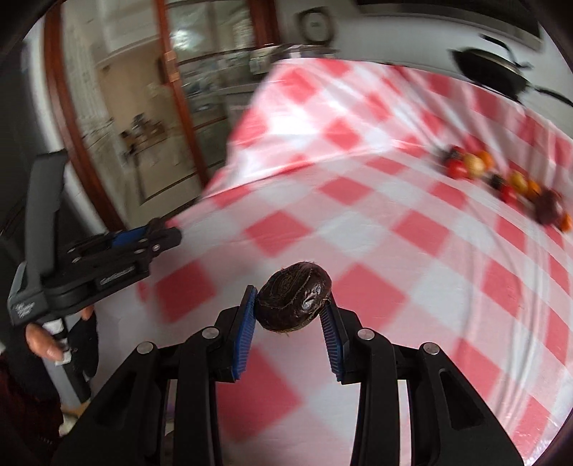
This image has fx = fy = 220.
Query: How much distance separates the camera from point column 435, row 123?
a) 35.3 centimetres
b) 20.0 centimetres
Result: a) 35.3 centimetres
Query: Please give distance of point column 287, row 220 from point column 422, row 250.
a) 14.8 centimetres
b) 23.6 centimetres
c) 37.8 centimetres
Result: a) 14.8 centimetres
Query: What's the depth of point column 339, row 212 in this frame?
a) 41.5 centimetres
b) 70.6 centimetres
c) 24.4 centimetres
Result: c) 24.4 centimetres
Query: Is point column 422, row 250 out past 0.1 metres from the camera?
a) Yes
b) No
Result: a) Yes
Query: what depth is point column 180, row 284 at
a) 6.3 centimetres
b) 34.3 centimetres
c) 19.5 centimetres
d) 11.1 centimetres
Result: c) 19.5 centimetres
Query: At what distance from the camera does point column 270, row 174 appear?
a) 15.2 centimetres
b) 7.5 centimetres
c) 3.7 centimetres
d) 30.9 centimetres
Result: d) 30.9 centimetres
